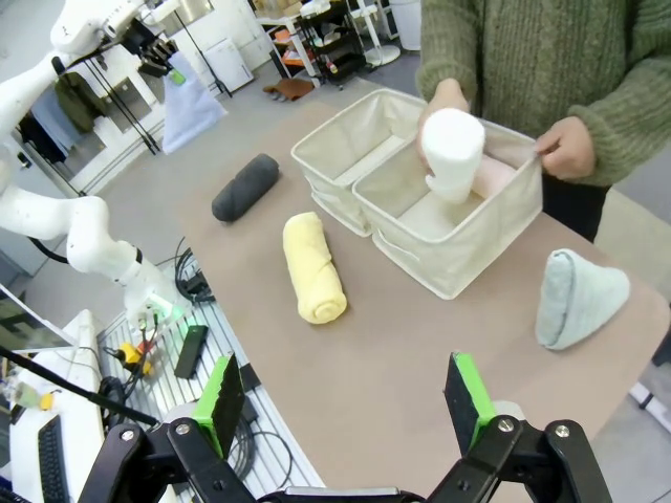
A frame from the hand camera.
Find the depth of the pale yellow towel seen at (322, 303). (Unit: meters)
Roughly 0.626 meters.

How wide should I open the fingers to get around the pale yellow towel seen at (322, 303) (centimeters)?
Roughly 7.6 centimeters.

